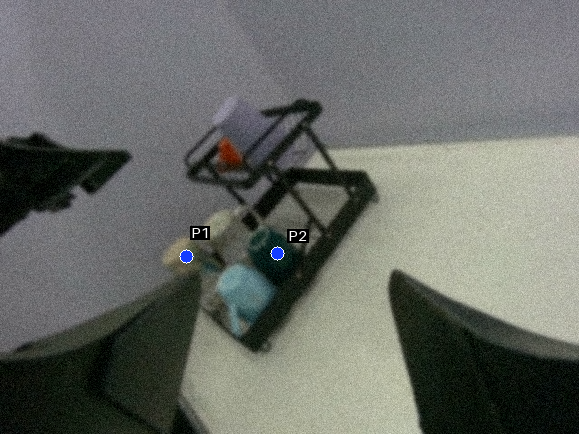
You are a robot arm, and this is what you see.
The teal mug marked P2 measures 9.7 cm across.
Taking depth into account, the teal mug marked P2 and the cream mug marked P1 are 20.2 cm apart.
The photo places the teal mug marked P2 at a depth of 61.5 cm.
